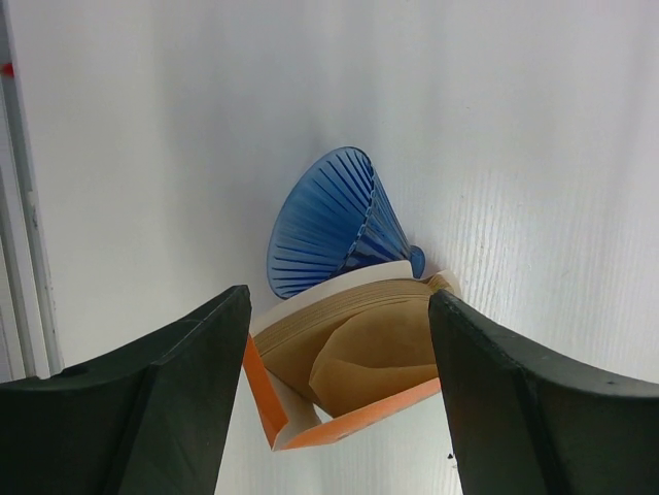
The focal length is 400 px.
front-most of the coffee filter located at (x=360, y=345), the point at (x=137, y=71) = coffee filter located at (x=360, y=345)
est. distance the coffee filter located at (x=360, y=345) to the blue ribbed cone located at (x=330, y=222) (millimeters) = 91
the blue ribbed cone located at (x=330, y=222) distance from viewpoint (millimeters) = 268
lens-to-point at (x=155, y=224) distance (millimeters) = 266
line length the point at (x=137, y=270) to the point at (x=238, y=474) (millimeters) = 178
